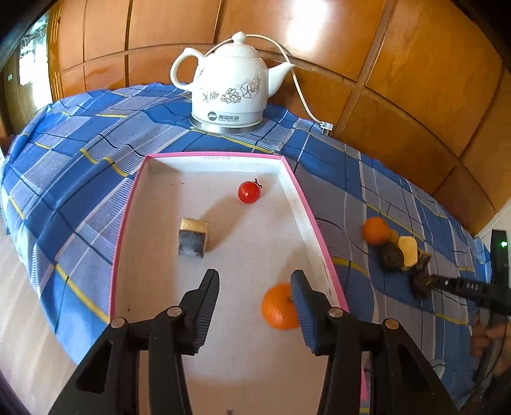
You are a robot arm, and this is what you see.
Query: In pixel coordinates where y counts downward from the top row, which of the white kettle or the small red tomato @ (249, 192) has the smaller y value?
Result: the white kettle
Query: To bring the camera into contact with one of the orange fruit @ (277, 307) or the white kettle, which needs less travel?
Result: the orange fruit
